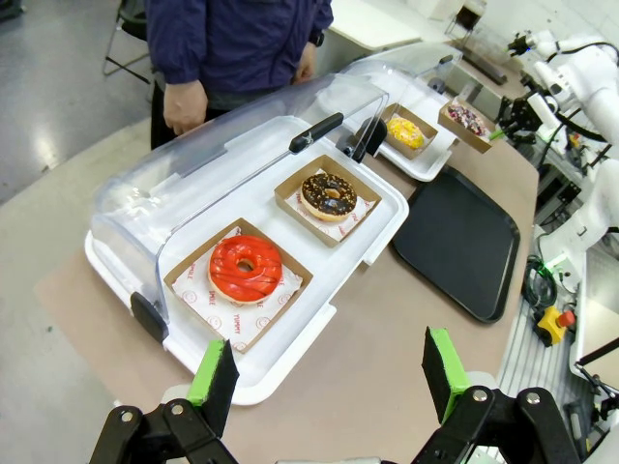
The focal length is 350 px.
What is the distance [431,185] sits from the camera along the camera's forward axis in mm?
716

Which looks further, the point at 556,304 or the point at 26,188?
the point at 26,188

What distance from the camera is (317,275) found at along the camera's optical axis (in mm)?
492

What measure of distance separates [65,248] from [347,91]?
1323 millimetres

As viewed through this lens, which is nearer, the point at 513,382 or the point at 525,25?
the point at 513,382

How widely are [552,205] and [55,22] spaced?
416.2 centimetres

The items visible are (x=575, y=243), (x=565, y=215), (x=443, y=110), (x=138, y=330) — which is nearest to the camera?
(x=138, y=330)

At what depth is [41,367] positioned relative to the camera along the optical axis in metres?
0.974

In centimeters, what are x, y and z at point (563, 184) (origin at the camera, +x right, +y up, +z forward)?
(159.2, 33.3, 177.5)

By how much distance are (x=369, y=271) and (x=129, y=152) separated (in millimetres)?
1536

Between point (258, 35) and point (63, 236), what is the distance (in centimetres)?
121.8

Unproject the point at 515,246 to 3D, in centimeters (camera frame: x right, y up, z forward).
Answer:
(46.2, -2.2, 69.0)

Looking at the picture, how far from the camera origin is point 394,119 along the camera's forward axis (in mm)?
764

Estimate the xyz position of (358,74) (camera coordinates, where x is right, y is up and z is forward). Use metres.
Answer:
(0.101, 0.334, 0.665)

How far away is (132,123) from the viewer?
1663 millimetres

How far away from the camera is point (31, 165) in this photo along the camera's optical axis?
1310mm

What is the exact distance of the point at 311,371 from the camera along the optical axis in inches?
16.59

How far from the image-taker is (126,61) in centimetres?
193.2

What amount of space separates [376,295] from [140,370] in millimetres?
346

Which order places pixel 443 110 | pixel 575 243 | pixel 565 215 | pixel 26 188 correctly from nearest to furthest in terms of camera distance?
pixel 443 110
pixel 575 243
pixel 26 188
pixel 565 215

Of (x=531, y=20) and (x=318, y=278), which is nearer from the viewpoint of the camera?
(x=318, y=278)

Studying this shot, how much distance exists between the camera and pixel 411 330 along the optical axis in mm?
500

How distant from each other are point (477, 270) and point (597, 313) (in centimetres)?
68.1
